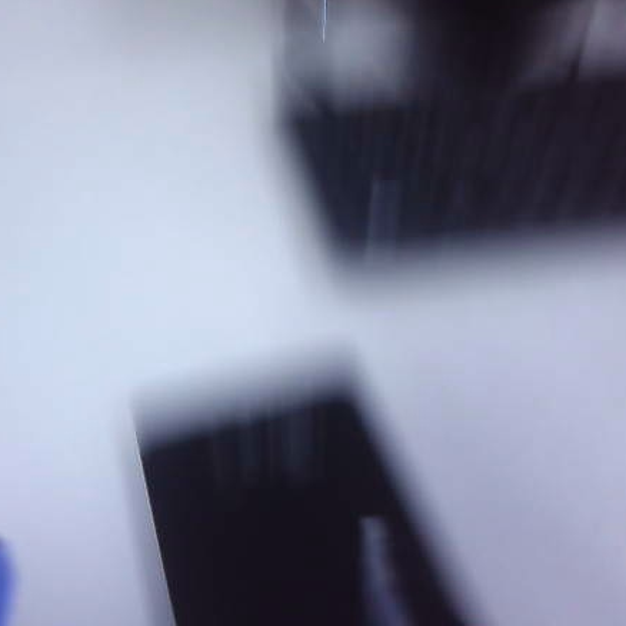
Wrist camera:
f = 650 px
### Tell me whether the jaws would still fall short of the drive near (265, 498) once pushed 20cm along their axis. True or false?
False.

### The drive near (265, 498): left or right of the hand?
The side of the gripper that the drive near (265, 498) is on is the right.

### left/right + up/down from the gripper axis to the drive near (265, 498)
Aligning the claw with the drive near (265, 498) in the gripper frame takes 1.4cm to the right and 8.6cm down.

